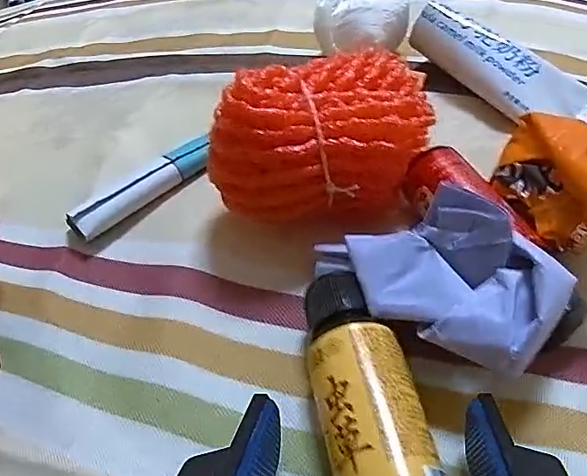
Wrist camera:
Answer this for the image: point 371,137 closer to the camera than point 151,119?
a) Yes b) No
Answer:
a
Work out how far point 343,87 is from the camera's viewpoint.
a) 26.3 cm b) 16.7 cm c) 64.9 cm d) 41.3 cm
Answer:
b
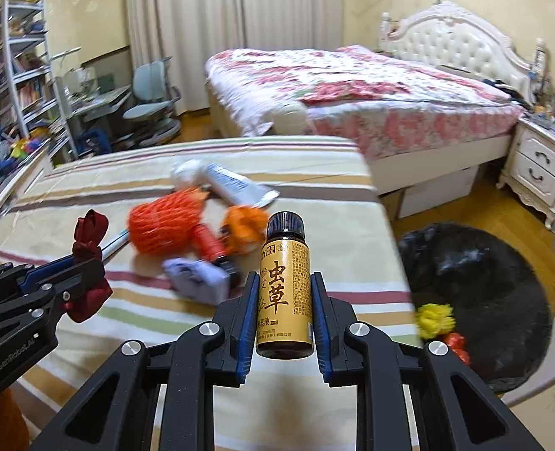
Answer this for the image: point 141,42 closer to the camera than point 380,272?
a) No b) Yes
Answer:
a
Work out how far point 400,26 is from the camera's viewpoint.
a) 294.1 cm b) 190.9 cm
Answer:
b
